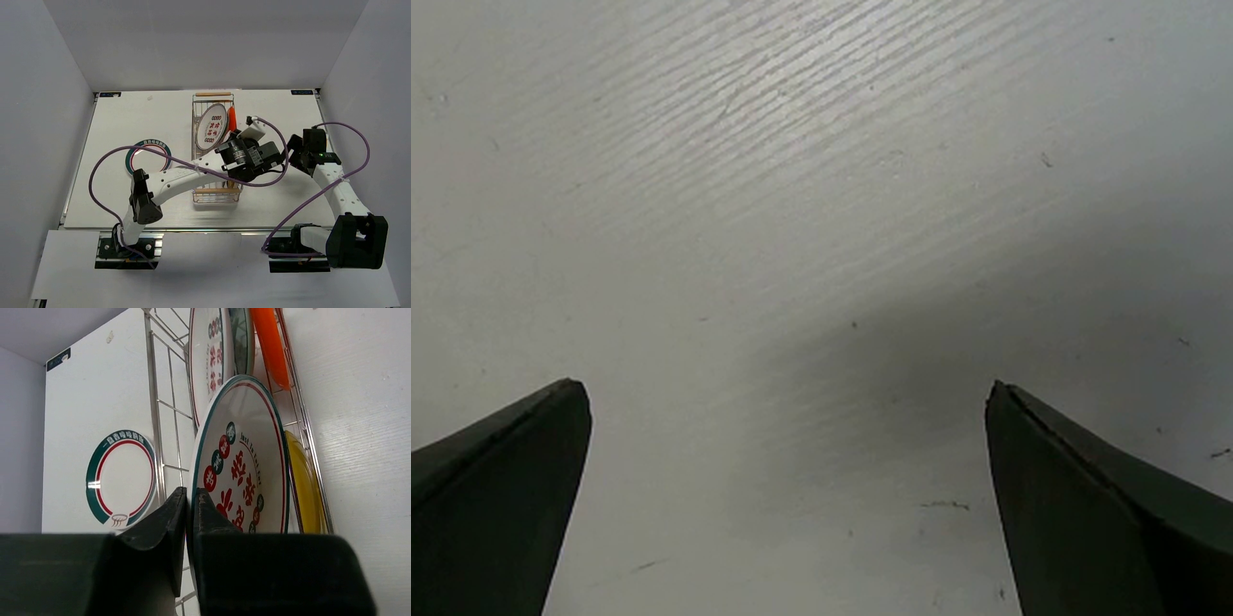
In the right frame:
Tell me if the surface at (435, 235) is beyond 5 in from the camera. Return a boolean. True
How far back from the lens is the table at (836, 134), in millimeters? I'd say 225 mm.
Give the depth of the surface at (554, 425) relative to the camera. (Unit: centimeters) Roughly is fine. Roughly 13 cm.
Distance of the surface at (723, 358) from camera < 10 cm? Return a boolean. False
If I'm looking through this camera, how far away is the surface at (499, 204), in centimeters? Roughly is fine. Roughly 25 cm from the viewpoint.
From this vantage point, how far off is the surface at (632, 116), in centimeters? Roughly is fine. Maybe 24 cm.
